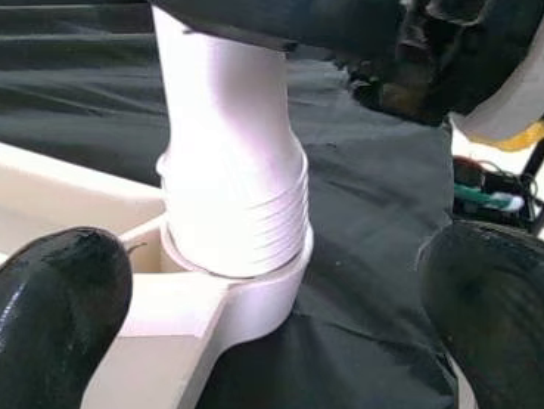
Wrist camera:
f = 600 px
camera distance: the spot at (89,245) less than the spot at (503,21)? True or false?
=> true
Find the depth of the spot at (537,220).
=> The camera is 85.0 cm from the spot at (537,220).
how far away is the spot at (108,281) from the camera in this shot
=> The depth is 8.9 cm.
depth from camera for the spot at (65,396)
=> The camera is 6.9 cm from the spot at (65,396).
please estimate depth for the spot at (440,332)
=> Estimated at 9.7 cm.
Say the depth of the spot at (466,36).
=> Somewhere near 11.0 cm.
